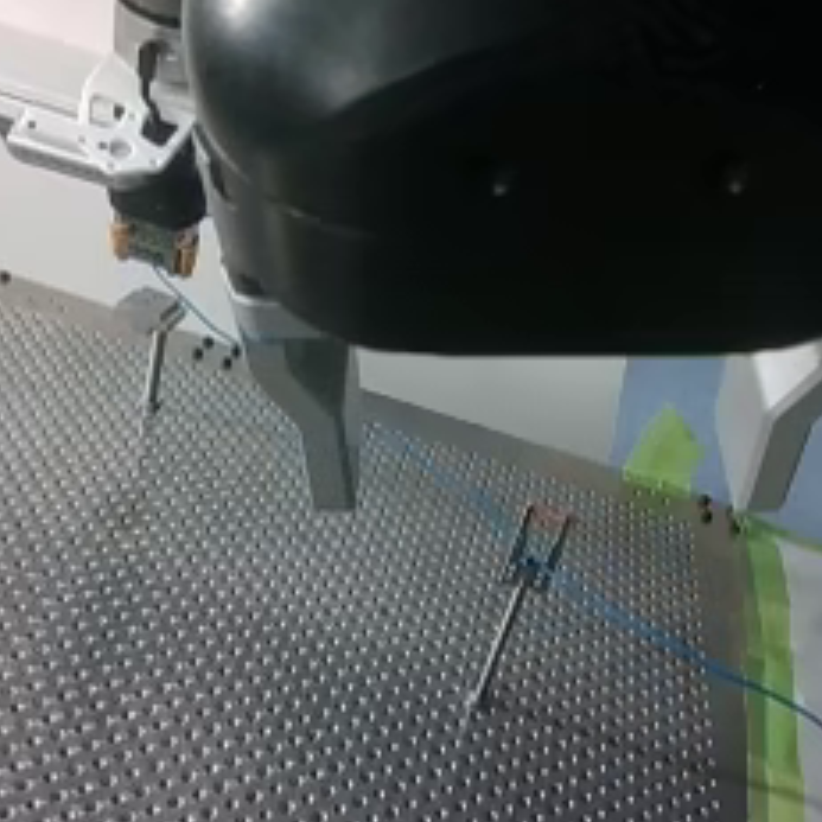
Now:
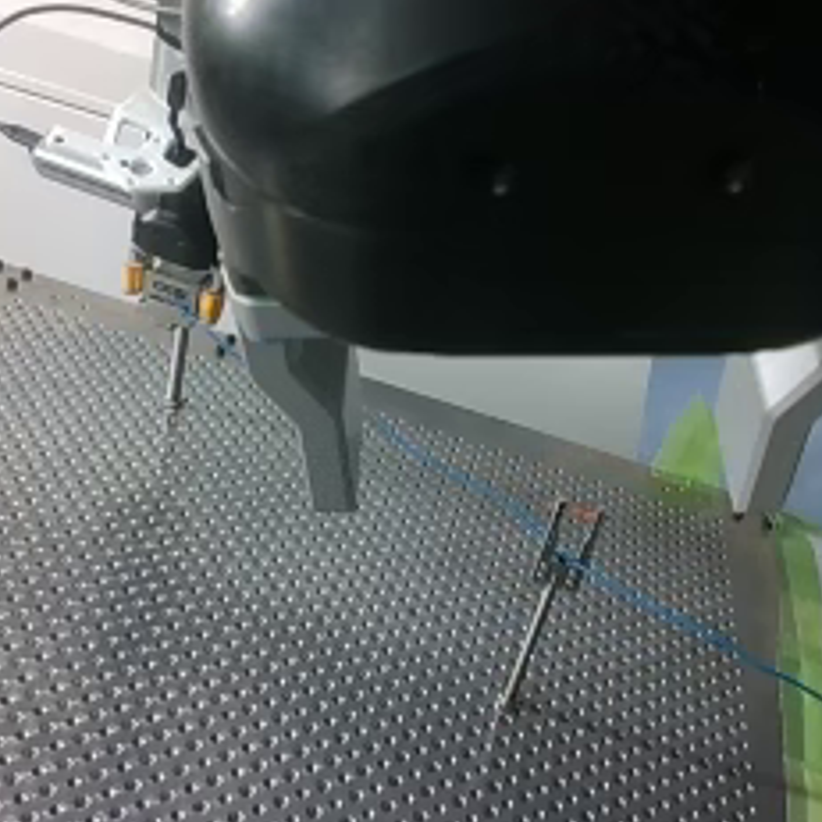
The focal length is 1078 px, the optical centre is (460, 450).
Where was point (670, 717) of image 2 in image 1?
[637, 714]
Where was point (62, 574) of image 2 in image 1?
[39, 574]
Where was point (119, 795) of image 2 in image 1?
[94, 790]
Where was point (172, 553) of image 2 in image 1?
[148, 553]
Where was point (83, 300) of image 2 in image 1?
[61, 303]
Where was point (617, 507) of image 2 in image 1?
[588, 510]
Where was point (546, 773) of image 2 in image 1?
[514, 769]
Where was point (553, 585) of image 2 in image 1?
[521, 587]
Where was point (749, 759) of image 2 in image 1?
[712, 756]
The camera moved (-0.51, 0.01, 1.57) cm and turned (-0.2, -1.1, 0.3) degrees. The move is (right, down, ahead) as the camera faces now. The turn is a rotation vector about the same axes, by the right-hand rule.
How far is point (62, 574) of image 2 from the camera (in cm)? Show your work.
Same point in image 1: (39, 574)
Lens distortion: small
Without the rotation = (39, 574) rotated by (0.2, 1.1, -0.3) degrees = (63, 571)
Parallax in y = 571 - 574 = -3 px, too small to triangulate
Depth ≈ 73.2 cm
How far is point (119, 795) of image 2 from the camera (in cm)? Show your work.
Same point in image 1: (94, 790)
Lens distortion: small
Without the rotation = (94, 790) rotated by (0.2, 1.1, -0.3) degrees = (119, 786)
Parallax in y = 786 - 795 = -9 px, too small to triangulate
Depth ≈ 59.6 cm
